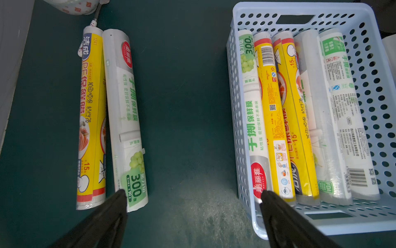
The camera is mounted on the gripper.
**Question:** Report the longest visible dimension of the yellow roll at [91, 120]. Use millimetres.
**Answer:** My estimate is 305 millimeters.

**Question:** What depth would a depth sensor at the camera report for the yellow roll at [91, 120], in millimetres?
**Answer:** About 239 millimeters.

**Question:** In this picture, how far from the camera is the white roll at [125, 120], in millimetres?
**Answer:** About 232 millimeters.

